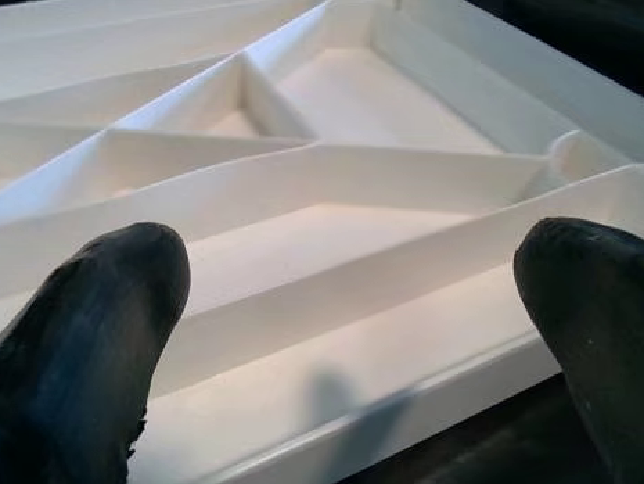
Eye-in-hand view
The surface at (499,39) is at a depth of 28.8 centimeters.
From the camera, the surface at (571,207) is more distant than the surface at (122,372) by 13.0 centimeters.
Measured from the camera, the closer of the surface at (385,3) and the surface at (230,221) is the surface at (230,221).
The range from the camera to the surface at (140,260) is 8.4 centimeters.
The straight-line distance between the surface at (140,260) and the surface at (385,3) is 30.3 centimeters.
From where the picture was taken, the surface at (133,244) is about 8.7 centimeters away.
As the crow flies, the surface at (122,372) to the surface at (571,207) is 17.8 centimeters.
